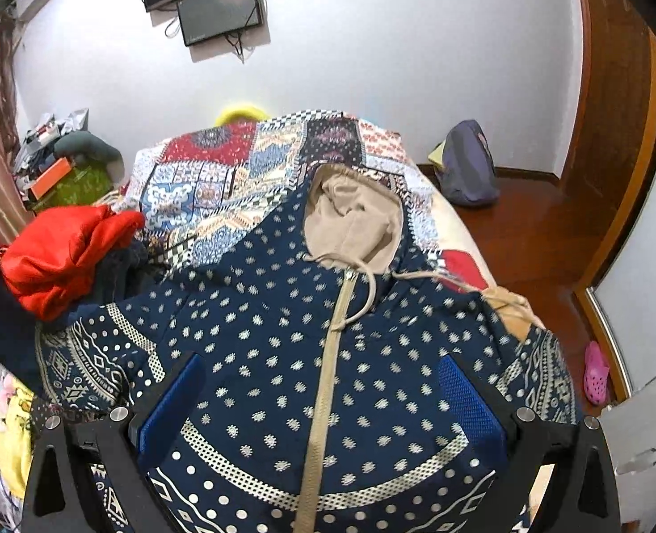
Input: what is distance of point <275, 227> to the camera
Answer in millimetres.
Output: 380 millimetres from the camera.
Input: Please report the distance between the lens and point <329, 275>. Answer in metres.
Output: Roughly 0.324 metres from the viewpoint.
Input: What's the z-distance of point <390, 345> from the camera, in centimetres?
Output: Depth: 27.6 centimetres.
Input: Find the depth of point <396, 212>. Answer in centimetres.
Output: About 42.8 centimetres from the camera.
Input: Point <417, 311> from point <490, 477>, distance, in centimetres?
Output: 19.6 centimetres or so.
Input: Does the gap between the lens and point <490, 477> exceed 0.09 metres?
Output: yep
